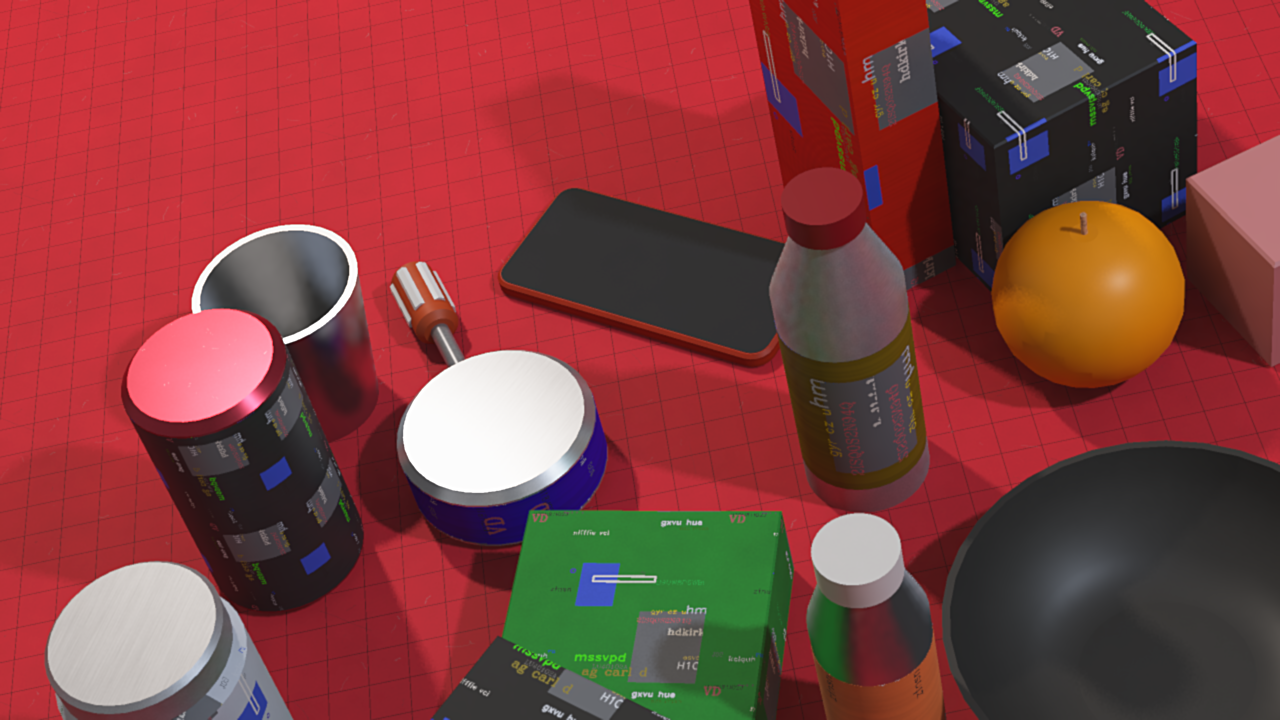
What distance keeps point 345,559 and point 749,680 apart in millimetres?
198

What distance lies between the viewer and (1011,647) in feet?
2.851

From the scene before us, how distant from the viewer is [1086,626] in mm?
881

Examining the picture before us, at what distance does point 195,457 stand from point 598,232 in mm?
257

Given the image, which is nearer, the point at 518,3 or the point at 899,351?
the point at 899,351

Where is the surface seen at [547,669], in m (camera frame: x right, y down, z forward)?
(-0.027, 0.090, 0.673)

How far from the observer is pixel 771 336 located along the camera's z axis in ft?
3.296

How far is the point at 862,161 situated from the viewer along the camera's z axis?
954mm

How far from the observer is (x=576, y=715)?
0.660 meters

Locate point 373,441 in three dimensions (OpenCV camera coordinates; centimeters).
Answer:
(-11.7, 3.6, 101.7)

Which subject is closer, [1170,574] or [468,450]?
[1170,574]

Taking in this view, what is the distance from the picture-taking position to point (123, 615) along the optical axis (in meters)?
0.795

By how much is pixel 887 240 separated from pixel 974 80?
0.261 ft

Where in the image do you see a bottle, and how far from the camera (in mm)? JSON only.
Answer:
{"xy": [871, 626], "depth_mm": 780}

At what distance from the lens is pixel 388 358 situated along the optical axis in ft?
3.442

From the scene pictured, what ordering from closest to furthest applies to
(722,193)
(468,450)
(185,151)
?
(468,450) < (722,193) < (185,151)

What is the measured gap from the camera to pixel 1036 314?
92.4cm

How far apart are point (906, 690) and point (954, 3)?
331mm
